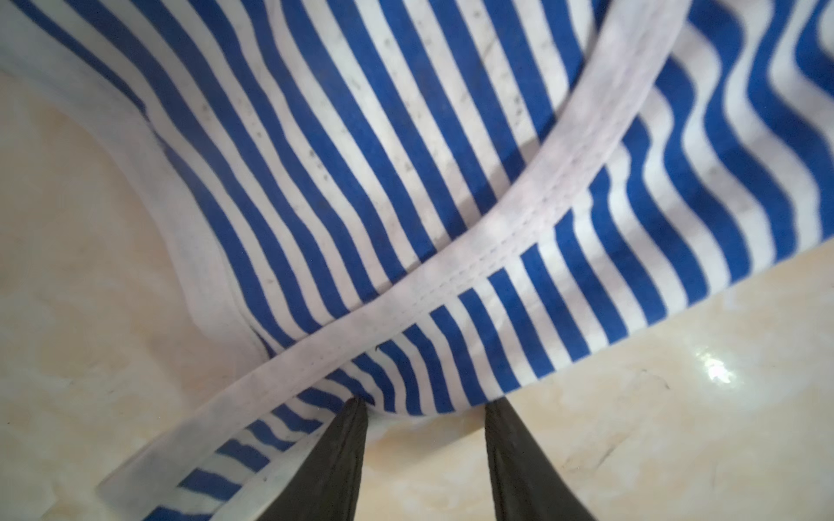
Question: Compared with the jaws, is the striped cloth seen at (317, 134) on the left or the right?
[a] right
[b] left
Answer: [b]

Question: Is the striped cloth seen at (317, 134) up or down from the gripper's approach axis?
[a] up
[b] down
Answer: [a]

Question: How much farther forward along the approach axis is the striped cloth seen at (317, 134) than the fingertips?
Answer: 1.2 centimetres

